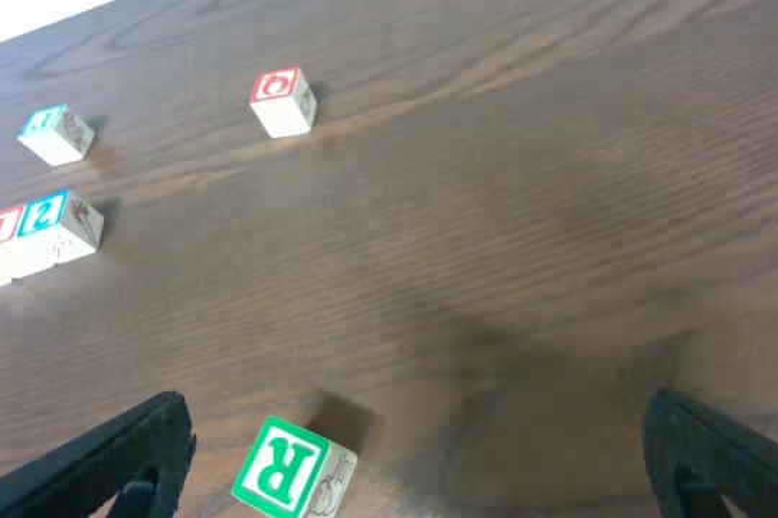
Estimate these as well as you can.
I need the width of the cube at (281, 101).
3.9 cm or so.
From where this photo was taken, how far away is the cube at (281, 101)?
Roughly 28.8 cm.
